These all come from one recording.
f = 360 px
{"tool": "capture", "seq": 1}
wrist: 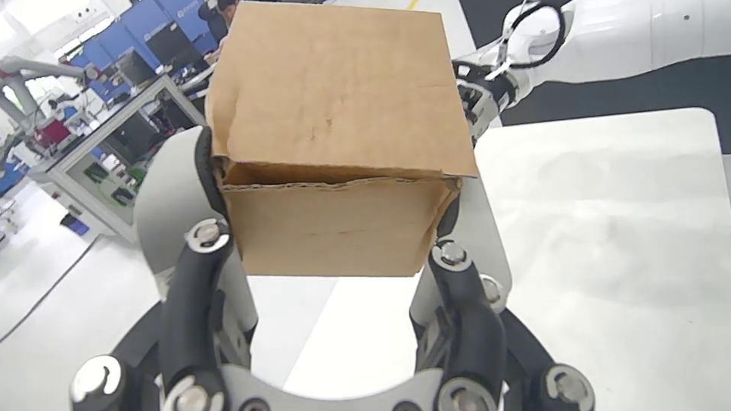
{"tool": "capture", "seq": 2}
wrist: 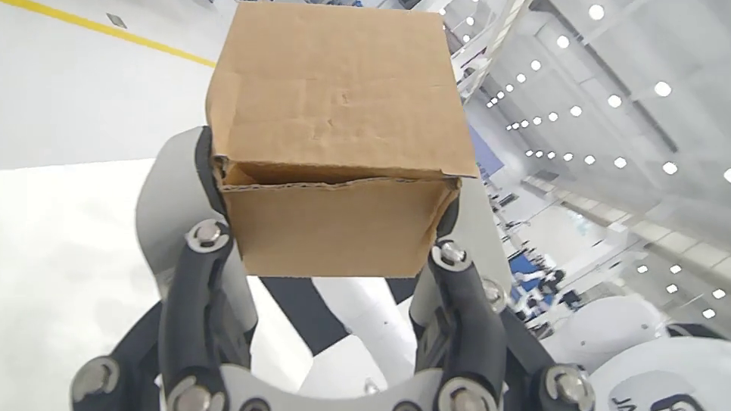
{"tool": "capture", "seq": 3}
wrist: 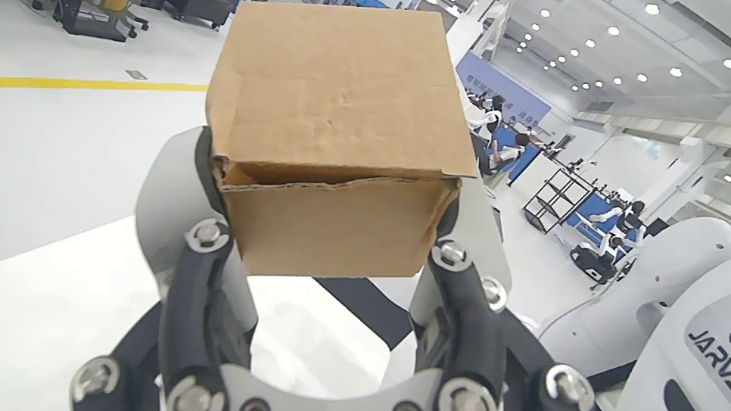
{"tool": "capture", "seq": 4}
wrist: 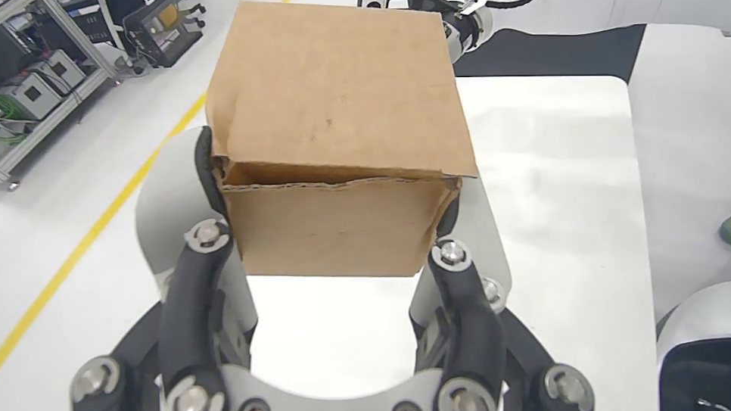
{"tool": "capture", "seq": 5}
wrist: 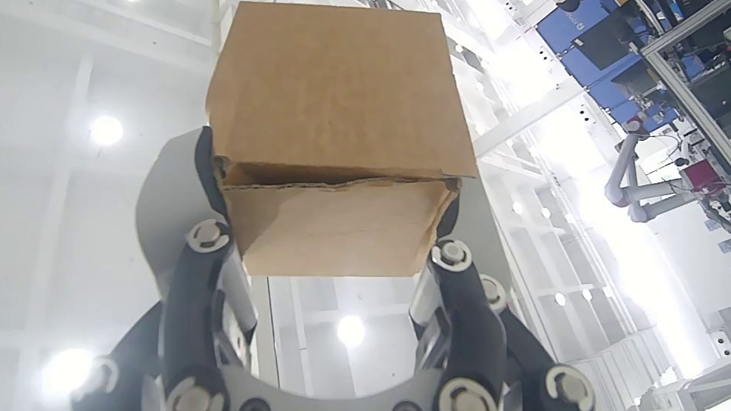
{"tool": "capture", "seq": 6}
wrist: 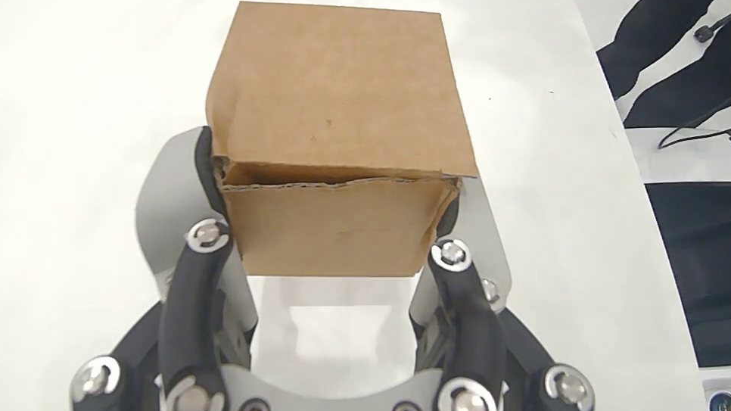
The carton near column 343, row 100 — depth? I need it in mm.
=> Roughly 113 mm.
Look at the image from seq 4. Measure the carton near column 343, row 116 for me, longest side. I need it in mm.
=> I'd guess 100 mm.
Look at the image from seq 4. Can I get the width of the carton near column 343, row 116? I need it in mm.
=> Roughly 71 mm.
